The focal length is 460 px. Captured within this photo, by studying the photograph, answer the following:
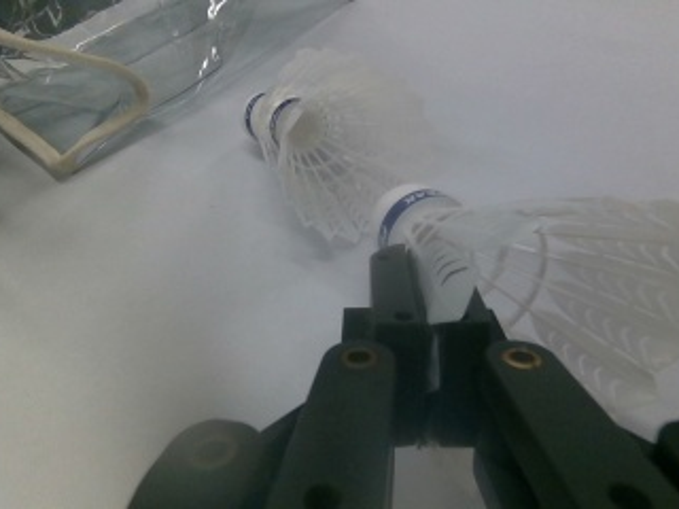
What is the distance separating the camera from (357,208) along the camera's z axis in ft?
0.63

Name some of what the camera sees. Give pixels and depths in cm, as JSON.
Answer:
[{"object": "shuttlecock", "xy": [559, 264], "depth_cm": 12.6}]

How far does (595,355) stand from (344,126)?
0.13 metres

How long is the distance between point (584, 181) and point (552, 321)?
0.08 m

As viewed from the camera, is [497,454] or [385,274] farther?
[385,274]

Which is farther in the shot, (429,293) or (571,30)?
(571,30)

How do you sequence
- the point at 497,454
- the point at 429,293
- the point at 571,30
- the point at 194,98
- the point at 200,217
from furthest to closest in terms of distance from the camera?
the point at 194,98 → the point at 571,30 → the point at 200,217 → the point at 429,293 → the point at 497,454

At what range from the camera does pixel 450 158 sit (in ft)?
0.67

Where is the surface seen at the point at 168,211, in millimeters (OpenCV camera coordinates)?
(-83, -21, 230)

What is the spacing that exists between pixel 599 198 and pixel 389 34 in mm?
188

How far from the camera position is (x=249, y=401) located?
0.15 metres

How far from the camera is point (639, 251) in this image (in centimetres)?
12.3

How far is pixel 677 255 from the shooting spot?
0.402 feet

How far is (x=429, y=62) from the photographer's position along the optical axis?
0.26 metres

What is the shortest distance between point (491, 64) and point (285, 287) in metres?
0.17

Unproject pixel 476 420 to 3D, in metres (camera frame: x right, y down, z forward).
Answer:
(0.023, 0.028, 0.075)

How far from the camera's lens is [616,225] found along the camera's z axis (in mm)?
126

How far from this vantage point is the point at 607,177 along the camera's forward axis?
0.17 meters
